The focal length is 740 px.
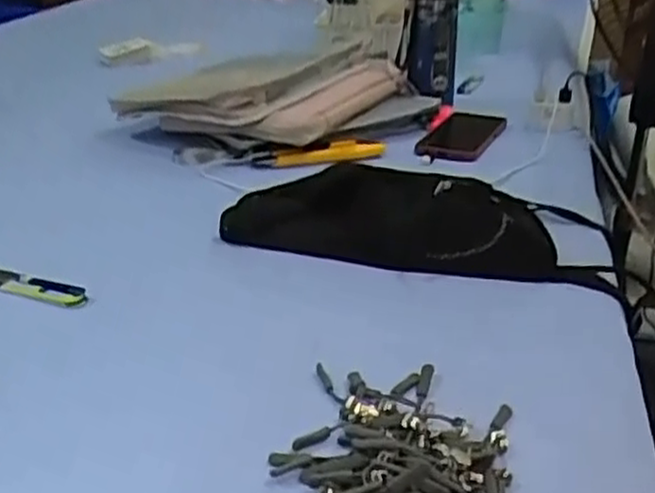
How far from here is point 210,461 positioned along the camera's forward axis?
26.51 inches

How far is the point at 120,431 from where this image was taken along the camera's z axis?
66.8 centimetres

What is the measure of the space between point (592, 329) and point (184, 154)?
479mm

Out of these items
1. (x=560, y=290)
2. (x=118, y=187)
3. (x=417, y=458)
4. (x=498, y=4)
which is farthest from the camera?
(x=498, y=4)

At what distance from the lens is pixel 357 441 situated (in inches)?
16.60

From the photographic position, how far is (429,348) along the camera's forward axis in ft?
1.984

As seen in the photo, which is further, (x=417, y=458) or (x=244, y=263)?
(x=244, y=263)

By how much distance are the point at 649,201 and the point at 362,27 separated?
0.866 metres

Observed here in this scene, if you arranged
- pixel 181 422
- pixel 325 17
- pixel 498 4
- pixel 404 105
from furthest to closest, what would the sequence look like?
pixel 498 4, pixel 325 17, pixel 404 105, pixel 181 422

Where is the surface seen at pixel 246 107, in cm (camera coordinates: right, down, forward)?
(-8.8, -15.1, 80.6)

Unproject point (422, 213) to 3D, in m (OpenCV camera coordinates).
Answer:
(0.080, -0.028, 0.627)

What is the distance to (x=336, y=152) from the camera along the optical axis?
870 mm

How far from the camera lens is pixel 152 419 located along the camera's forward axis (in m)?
0.669

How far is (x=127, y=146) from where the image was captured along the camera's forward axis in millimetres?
872

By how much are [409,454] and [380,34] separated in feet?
2.587

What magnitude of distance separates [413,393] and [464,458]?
0.080 meters

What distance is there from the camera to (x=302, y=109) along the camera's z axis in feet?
2.892

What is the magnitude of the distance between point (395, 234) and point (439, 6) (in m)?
0.444

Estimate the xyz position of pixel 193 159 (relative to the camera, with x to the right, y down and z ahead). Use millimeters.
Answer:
(-151, -98, 832)

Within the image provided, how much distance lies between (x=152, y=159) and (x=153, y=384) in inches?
11.70

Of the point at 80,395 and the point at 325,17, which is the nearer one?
the point at 80,395

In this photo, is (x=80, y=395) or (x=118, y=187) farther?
(x=118, y=187)

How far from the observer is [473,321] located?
23.41 inches
